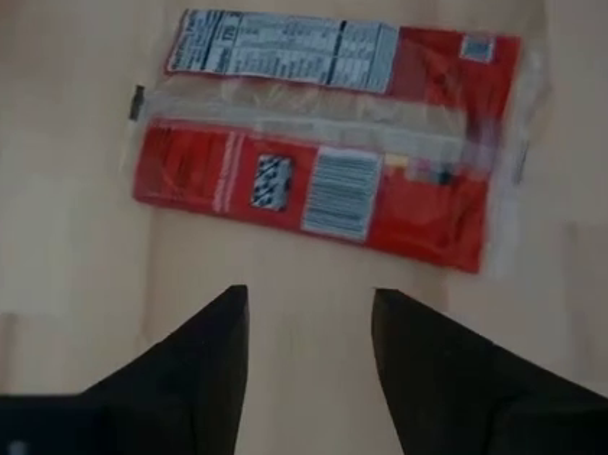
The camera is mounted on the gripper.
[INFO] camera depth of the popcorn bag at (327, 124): 0.216 m.
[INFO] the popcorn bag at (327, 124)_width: 0.106 m.
